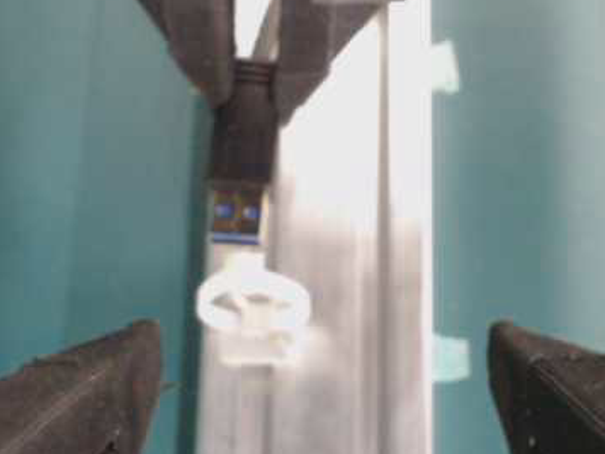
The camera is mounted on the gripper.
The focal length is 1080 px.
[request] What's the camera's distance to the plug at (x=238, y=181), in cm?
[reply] 21.6
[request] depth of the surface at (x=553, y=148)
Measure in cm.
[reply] 32.3
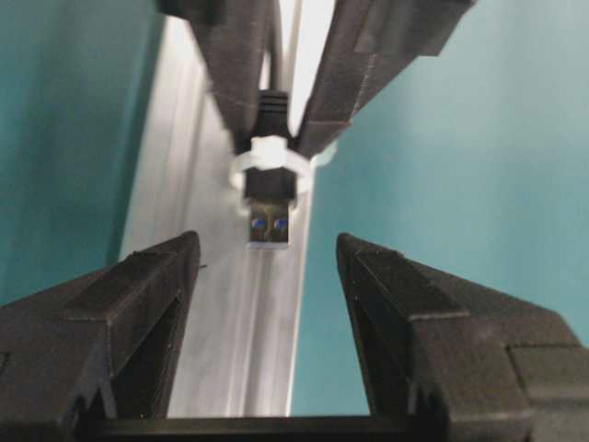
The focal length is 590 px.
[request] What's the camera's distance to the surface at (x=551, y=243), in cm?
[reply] 23.2
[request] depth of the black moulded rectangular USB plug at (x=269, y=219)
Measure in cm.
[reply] 15.6
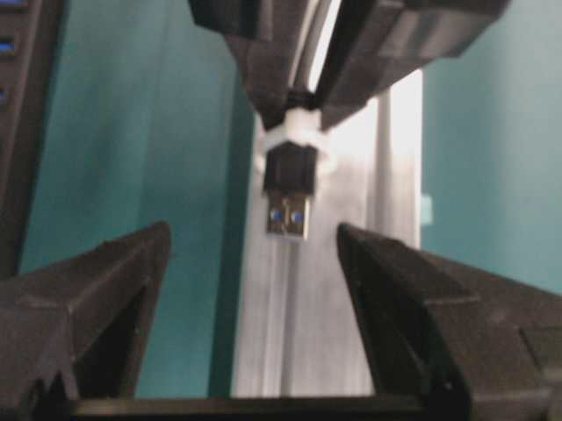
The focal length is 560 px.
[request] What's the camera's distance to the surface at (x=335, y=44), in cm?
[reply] 14.3
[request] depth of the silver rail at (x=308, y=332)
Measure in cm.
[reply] 19.0
